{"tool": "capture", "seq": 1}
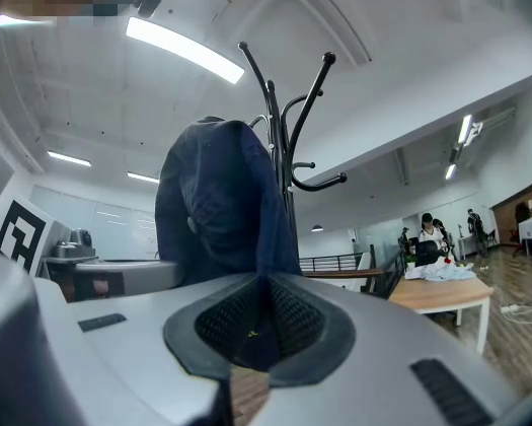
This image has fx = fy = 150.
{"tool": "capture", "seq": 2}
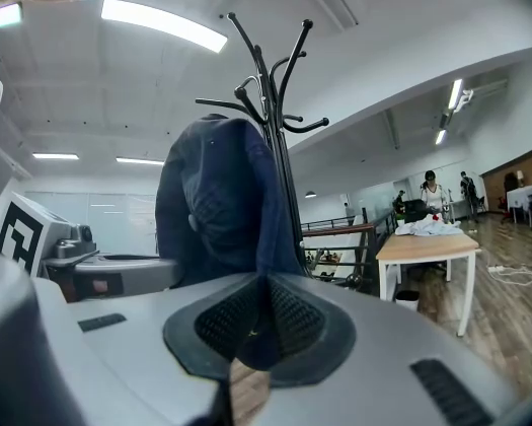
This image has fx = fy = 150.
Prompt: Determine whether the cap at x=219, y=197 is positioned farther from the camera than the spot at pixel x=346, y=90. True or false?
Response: false

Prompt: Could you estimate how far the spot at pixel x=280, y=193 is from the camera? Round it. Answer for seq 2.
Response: around 0.1 m

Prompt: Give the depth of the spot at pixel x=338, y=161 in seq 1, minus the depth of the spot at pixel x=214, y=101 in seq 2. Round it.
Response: 1.3 m

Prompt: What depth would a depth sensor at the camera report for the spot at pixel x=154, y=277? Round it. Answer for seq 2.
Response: around 0.1 m

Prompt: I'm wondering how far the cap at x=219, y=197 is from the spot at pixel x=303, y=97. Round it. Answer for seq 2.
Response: around 2.3 m

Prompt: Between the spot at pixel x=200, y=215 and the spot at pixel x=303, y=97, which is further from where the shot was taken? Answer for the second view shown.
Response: the spot at pixel x=303, y=97

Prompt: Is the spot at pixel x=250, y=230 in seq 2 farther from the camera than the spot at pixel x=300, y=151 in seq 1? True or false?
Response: false

